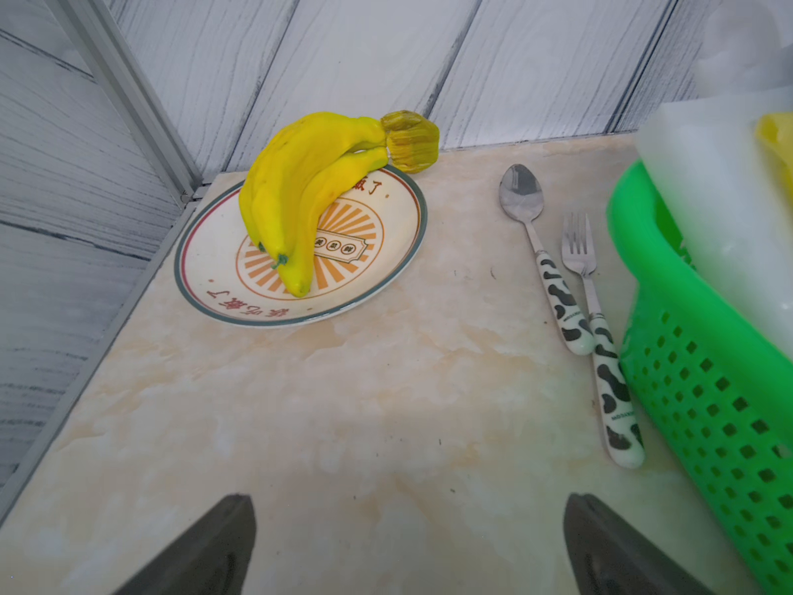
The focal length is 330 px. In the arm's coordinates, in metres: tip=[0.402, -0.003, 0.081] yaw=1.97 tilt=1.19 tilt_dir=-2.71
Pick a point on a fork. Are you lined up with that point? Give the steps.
Fork: at (581, 258)
Where the gripper would land if lowered vertically: (411, 547)
Error right in the image ≈ 0.125 m
Error up in the image ≈ 0.160 m
Image right, in the arm's axes = (cos(yaw), sin(yaw)) = (cos(1.97), sin(1.97)) = (-0.389, 0.921)
Image up, in the arm's axes = (-sin(yaw), cos(yaw)) = (-0.921, -0.389)
Move = error right * image right + error up * image up = 0.125 * (-0.389, 0.921) + 0.160 * (-0.921, -0.389) = (-0.196, 0.053) m
Goal = tip + move = (0.402, -0.003) + (-0.196, 0.053) = (0.206, 0.050) m
Distance to move = sqrt((-0.196)^2 + 0.053^2) = 0.203 m
Lined up (within 0.02 m)? 0.203 >= 0.02, so no
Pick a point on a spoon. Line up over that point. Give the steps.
Spoon: at (521, 196)
Where the gripper would land if lowered vertically: (411, 547)
Error right in the image ≈ 0.097 m
Error up in the image ≈ 0.224 m
Image right, in the arm's axes = (cos(yaw), sin(yaw)) = (cos(1.97), sin(1.97)) = (-0.389, 0.921)
Image up, in the arm's axes = (-sin(yaw), cos(yaw)) = (-0.921, -0.389)
Move = error right * image right + error up * image up = 0.097 * (-0.389, 0.921) + 0.224 * (-0.921, -0.389) = (-0.244, 0.002) m
Goal = tip + move = (0.402, -0.003) + (-0.244, 0.002) = (0.158, -0.001) m
Distance to move = sqrt((-0.244)^2 + 0.002^2) = 0.244 m
Lined up before the move (within 0.02 m)? 0.244 >= 0.02, so no
